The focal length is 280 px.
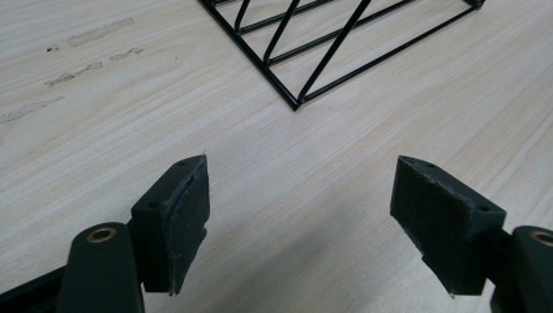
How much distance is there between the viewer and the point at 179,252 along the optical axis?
7.2 centimetres

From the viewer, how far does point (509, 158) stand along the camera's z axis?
165 millimetres

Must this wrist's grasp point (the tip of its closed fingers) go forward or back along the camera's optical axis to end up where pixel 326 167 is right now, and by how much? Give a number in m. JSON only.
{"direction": "forward", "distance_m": 0.035}

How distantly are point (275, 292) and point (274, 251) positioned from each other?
0.017 m

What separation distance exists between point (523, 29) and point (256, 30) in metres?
0.214

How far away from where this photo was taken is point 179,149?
0.469 feet

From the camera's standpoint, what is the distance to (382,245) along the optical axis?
134 millimetres

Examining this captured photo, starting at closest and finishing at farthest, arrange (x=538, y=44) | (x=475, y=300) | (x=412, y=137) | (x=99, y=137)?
1. (x=475, y=300)
2. (x=99, y=137)
3. (x=412, y=137)
4. (x=538, y=44)

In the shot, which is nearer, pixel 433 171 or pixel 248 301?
pixel 433 171

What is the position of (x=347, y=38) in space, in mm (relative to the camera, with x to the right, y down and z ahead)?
(49, -82, 195)

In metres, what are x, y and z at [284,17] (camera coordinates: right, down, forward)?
(0.005, -0.087, 0.176)

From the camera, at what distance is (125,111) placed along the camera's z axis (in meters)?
0.149

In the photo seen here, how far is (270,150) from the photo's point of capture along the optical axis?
0.149 metres

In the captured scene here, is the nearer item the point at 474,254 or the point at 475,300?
the point at 474,254

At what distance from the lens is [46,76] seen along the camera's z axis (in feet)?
0.499

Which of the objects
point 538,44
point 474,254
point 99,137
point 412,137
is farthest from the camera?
point 538,44

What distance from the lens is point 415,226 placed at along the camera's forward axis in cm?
8.8

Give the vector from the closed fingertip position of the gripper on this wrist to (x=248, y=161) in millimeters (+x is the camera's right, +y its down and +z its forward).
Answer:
(-24, -5, 31)

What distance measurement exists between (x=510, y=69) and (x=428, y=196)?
186 millimetres

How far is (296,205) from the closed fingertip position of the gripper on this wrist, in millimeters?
29

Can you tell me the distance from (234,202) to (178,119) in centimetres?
5.5

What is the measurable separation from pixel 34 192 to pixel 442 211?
16.1 cm

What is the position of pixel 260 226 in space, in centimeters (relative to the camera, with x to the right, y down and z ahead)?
(-0.8, 3.2, 13.1)

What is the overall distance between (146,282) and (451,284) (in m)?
0.078

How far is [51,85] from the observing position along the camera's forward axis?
0.150 m

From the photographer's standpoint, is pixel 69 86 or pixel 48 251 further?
pixel 69 86

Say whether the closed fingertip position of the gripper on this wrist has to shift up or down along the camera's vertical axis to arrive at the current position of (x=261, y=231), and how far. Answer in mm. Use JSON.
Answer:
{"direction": "down", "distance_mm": 27}
